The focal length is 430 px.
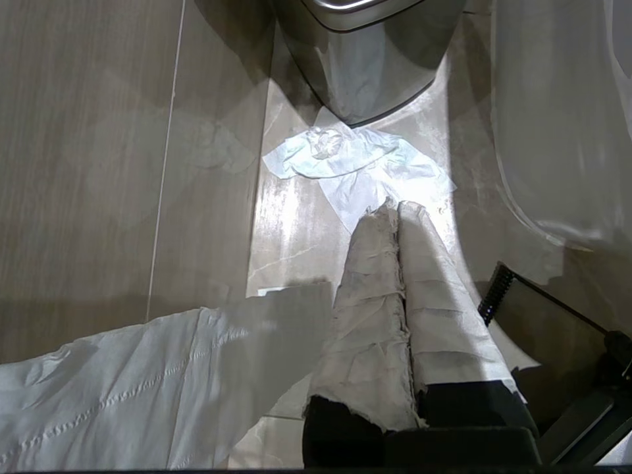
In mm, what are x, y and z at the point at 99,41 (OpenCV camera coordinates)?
(-128, -117, 269)

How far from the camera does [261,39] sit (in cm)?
58.0

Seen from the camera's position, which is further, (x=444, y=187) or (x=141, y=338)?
(x=444, y=187)

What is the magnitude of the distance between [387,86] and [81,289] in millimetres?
384

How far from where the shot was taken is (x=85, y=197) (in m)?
0.268

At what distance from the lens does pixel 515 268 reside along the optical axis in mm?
581

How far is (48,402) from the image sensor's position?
4.29 inches

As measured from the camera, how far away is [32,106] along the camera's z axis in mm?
224

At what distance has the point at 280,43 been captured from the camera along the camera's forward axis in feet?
2.074

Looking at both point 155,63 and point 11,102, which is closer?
point 11,102

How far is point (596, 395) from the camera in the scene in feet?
1.259

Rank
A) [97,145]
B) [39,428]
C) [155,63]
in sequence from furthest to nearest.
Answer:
[155,63] → [97,145] → [39,428]

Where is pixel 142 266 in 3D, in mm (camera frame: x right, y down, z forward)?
(-131, 23, 339)

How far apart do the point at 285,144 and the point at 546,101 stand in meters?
0.340

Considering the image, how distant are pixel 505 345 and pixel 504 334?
0.016 metres

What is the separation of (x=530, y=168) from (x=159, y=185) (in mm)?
445

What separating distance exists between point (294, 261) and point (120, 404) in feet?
1.544

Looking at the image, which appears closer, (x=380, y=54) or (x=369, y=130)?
(x=380, y=54)

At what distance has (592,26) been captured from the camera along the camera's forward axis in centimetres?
30.1

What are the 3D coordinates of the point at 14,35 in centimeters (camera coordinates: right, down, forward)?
(-13.8, -9.3, 21.1)

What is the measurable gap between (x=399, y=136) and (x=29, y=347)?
49.6cm

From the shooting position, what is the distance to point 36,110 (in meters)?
0.226

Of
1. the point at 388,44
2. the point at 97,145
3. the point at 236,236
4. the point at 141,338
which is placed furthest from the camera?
the point at 236,236
